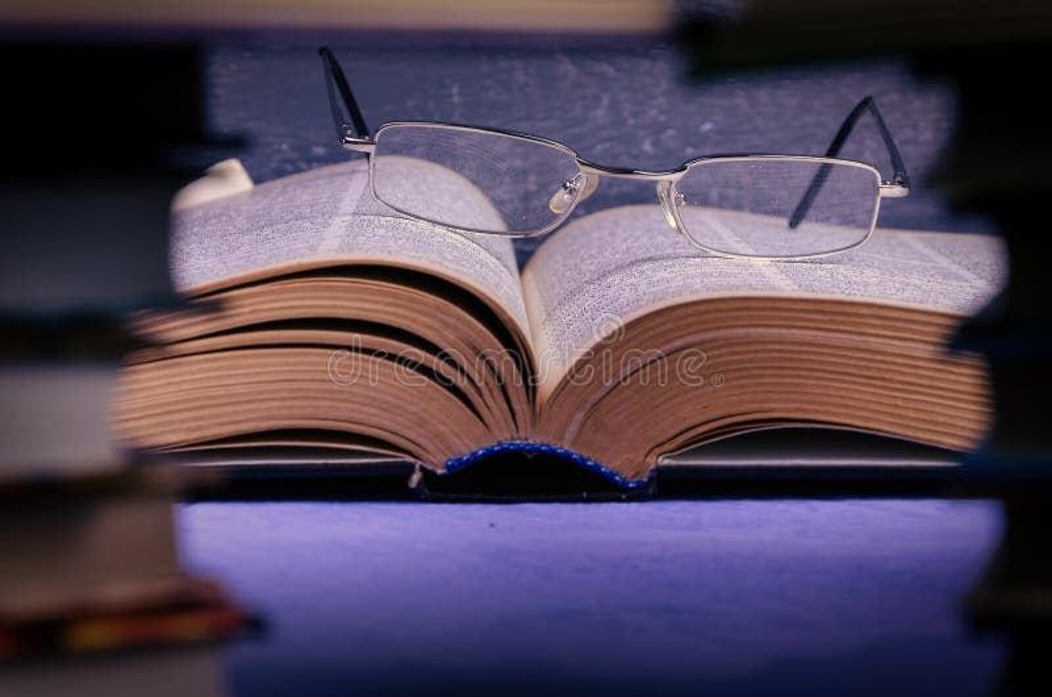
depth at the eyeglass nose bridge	35.9 cm
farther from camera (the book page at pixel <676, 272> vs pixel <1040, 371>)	the book page at pixel <676, 272>
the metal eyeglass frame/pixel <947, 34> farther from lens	the metal eyeglass frame
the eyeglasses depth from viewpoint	36.4 cm
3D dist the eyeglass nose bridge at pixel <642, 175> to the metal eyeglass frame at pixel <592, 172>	1.2 cm
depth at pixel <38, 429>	21.3 cm
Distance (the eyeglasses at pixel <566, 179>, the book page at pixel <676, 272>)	5.2 cm
